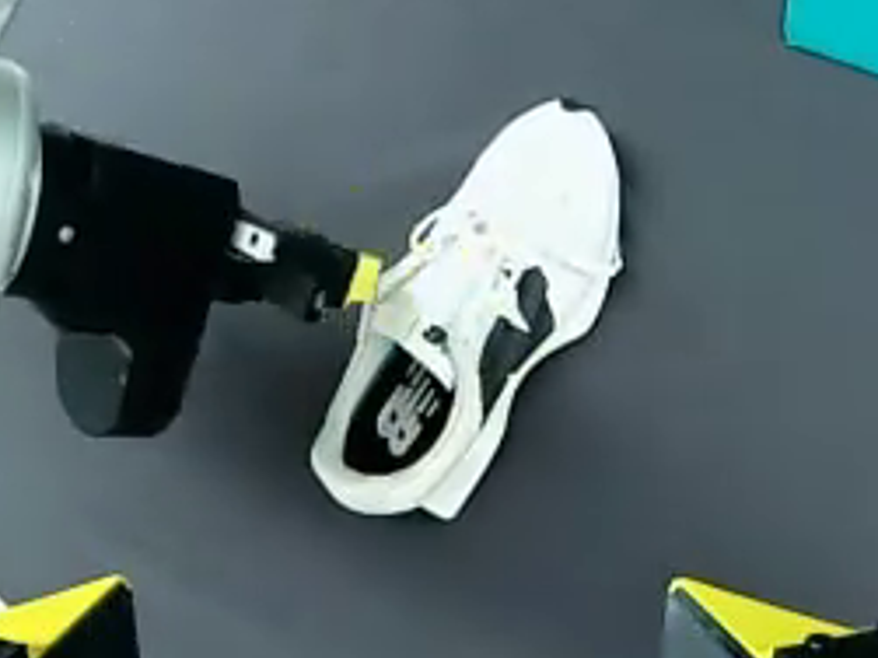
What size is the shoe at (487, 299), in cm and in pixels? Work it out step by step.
Physical size ~ 28.1 cm
Endpoints: (341, 503), (606, 134)
Size in the image = sqrt((606 - 341)**2 + (503 - 134)**2) = 454 px
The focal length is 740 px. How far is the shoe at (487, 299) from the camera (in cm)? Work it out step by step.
Depth = focal length * physical size / size in the image = 740 * 28.1 / 454 = 45.8 cm
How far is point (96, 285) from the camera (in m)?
0.232
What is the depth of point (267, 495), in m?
0.536
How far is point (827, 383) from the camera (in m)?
0.407
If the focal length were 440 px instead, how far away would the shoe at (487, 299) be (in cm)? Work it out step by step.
Depth = focal length * physical size / size in the image = 440 * 28.1 / 454 = 27.2 cm
